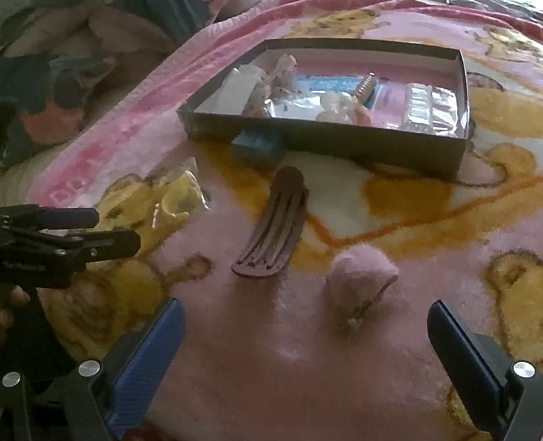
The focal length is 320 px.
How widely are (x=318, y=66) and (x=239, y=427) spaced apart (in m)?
0.443

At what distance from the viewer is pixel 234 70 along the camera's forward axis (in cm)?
36.0

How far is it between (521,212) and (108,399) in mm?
282

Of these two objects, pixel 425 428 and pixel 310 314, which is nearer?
pixel 425 428

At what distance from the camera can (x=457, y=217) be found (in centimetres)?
21.1

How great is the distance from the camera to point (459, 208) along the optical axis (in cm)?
21.5

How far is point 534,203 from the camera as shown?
0.196 meters

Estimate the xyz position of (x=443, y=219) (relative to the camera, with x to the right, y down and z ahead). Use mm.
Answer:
(128, 0, 212)

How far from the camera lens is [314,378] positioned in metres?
0.164

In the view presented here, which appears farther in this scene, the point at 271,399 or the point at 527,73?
the point at 527,73

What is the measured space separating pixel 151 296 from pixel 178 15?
0.590 metres

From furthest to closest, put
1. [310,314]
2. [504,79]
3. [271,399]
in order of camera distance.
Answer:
[504,79], [310,314], [271,399]

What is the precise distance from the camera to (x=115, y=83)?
2.097ft

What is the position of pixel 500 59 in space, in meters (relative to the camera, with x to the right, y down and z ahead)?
(0.360, -0.262, 0.359)

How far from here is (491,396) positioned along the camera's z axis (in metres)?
0.059

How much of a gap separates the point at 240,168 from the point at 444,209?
7.32 inches

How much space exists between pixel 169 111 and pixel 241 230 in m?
0.290

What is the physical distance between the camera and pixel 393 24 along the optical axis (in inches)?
19.82

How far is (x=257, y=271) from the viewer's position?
190 mm

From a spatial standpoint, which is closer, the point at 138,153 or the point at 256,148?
the point at 256,148

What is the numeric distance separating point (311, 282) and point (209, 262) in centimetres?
7.7

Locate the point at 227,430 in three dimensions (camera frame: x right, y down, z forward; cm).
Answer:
(-3.1, 12.9, 16.3)

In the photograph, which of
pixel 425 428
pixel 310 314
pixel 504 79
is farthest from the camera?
pixel 504 79
